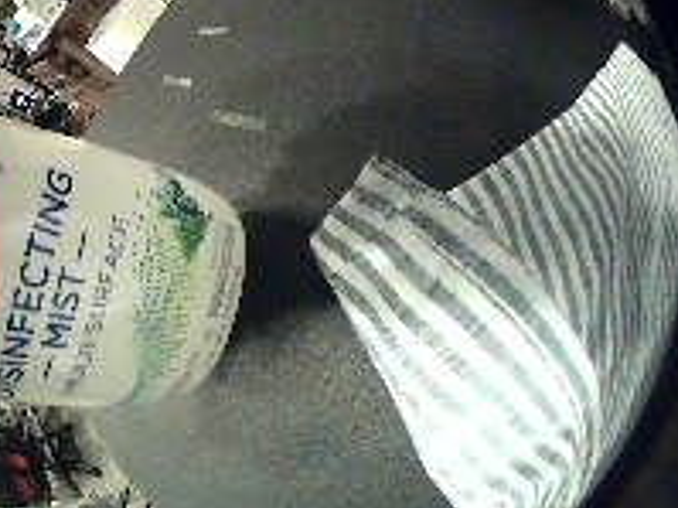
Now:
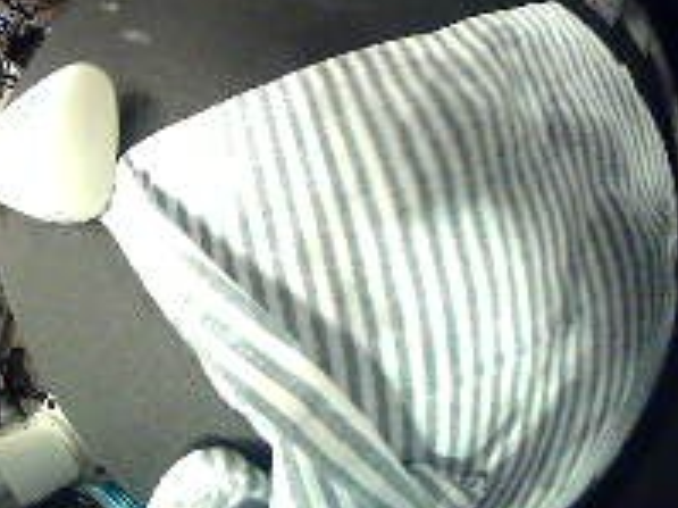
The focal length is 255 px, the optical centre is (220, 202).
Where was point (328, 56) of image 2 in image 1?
[502, 145]
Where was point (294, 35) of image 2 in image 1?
[461, 120]
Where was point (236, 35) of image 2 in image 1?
[394, 120]
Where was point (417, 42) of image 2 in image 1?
[561, 121]
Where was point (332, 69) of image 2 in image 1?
[515, 164]
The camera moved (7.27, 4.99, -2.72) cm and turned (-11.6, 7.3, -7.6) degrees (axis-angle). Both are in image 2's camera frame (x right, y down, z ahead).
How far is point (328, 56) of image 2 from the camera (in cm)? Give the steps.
Same point in image 1: (502, 145)
Lens distortion: too large to triangulate
Depth by eye ≈ 11.6 cm
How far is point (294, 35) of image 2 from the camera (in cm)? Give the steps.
Same point in image 1: (461, 120)
Lens distortion: too large to triangulate
Depth by eye ≈ 12.6 cm
